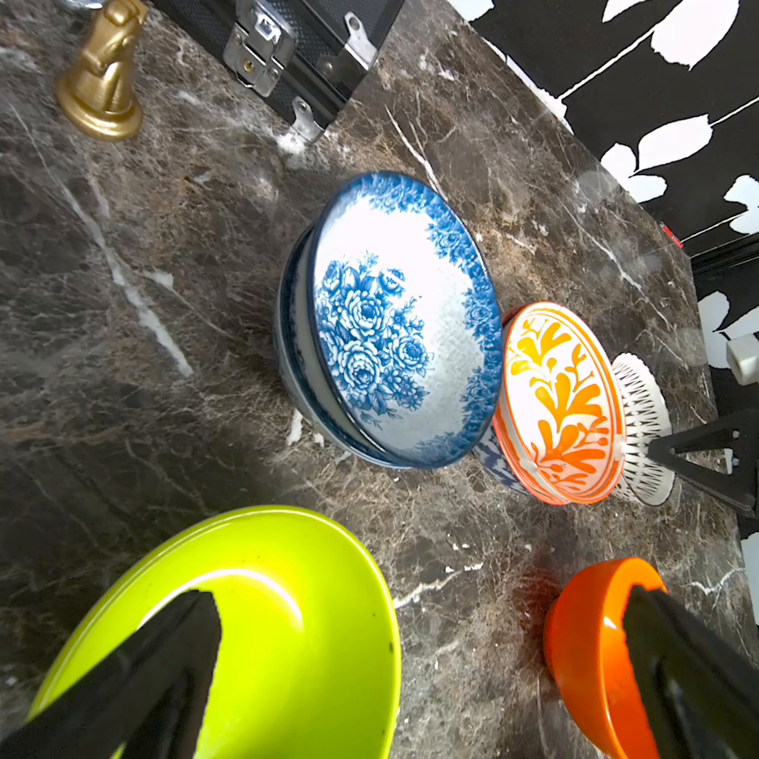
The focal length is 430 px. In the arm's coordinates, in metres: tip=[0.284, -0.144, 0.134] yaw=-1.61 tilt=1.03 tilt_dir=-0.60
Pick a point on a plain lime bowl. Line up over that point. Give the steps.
Plain lime bowl: at (307, 675)
Spot straight below the gripper: (248, 575)
Error right in the image ≈ 0.030 m
Error up in the image ≈ -0.037 m
Image right, in the arm's axes = (cos(yaw), sin(yaw)) = (cos(-1.61), sin(-1.61)) = (-0.039, -0.999)
Image up, in the arm's axes = (-sin(yaw), cos(yaw)) = (0.999, -0.039)
Move = error right · image right + error up · image up = 0.030 · (-0.039, -0.999) + (-0.037) · (0.999, -0.039) = (-0.038, -0.029) m
New position = tip + move = (0.284, -0.144) + (-0.038, -0.029) = (0.246, -0.173) m
Distance to move = √((-0.038)² + (-0.029)²) = 0.048 m
Already lined up (within 0.02 m)? 0.048 ≥ 0.02, so no
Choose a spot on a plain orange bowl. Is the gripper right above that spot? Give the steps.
Plain orange bowl: at (586, 636)
Spot straight below the gripper: (248, 575)
Error right in the image ≈ 0.191 m
Error up in the image ≈ -0.040 m
Image right, in the arm's axes = (cos(yaw), sin(yaw)) = (cos(-1.61), sin(-1.61)) = (-0.039, -0.999)
Image up, in the arm's axes = (-sin(yaw), cos(yaw)) = (0.999, -0.039)
Move = error right · image right + error up · image up = 0.191 · (-0.039, -0.999) + (-0.040) · (0.999, -0.039) = (-0.047, -0.189) m
New position = tip + move = (0.284, -0.144) + (-0.047, -0.189) = (0.237, -0.333) m
Distance to move = √((-0.047)² + (-0.189)²) = 0.195 m
Lined up (within 0.02 m)? 0.195 ≥ 0.02, so no
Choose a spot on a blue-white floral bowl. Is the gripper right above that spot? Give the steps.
Blue-white floral bowl: at (404, 309)
Spot straight below the gripper: (248, 575)
Error right in the image ≈ 0.060 m
Error up in the image ≈ 0.121 m
Image right, in the arm's axes = (cos(yaw), sin(yaw)) = (cos(-1.61), sin(-1.61)) = (-0.039, -0.999)
Image up, in the arm's axes = (-sin(yaw), cos(yaw)) = (0.999, -0.039)
Move = error right · image right + error up · image up = 0.060 · (-0.039, -0.999) + 0.121 · (0.999, -0.039) = (0.119, -0.065) m
New position = tip + move = (0.284, -0.144) + (0.119, -0.065) = (0.403, -0.209) m
Distance to move = √(0.119² + (-0.065)²) = 0.136 m
Lined up (within 0.02 m)? 0.136 ≥ 0.02, so no
